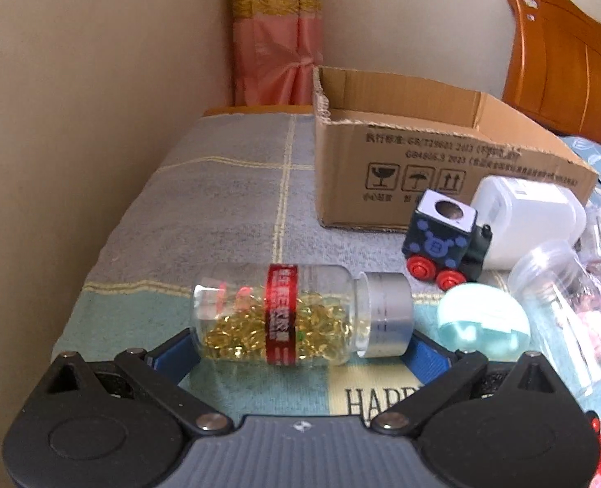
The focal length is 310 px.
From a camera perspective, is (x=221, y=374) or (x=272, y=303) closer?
(x=272, y=303)

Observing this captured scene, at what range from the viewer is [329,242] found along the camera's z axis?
0.659ft

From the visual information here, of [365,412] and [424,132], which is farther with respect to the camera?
[424,132]

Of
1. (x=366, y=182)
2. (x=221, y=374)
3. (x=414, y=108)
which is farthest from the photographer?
(x=414, y=108)

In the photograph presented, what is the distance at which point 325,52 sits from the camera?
0.896 metres

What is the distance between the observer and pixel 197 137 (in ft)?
1.075

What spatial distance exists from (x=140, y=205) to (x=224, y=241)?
0.302 feet

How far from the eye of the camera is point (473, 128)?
0.381 metres

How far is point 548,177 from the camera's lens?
0.172 meters

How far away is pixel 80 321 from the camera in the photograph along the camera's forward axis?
0.148m

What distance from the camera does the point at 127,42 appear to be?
10.33 inches

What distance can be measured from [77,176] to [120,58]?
15.1 cm

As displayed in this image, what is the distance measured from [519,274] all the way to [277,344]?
0.474ft

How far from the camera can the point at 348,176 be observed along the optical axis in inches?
7.13

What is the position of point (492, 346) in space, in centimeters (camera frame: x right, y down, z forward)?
(9.7, 5.0, 12.5)

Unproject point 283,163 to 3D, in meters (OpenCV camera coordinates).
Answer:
(-0.016, -0.075, 0.280)

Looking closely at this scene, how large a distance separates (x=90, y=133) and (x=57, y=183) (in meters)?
0.069

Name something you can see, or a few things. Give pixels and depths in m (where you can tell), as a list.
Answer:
- white plastic jar (528, 222): 0.149 m
- mint egg-shaped case (482, 320): 0.131 m
- open cardboard box (429, 164): 0.174 m
- clear pill bottle (297, 316)
